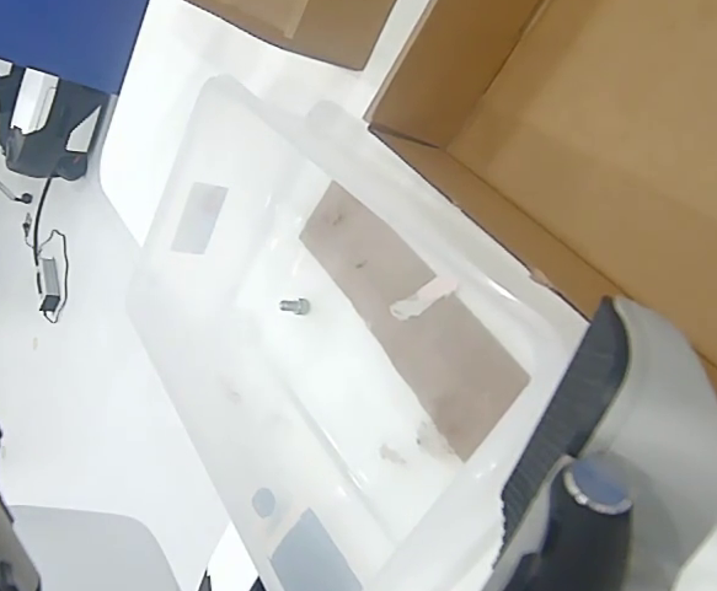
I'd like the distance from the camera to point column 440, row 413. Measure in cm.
approximately 35.1 cm

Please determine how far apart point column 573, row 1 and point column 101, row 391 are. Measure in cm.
approximately 227.5 cm

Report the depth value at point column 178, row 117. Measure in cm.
approximately 59.5 cm

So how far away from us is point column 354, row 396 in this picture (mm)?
approximately 396 mm

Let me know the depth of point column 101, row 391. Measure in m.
approximately 2.236 m

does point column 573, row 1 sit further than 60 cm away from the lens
no

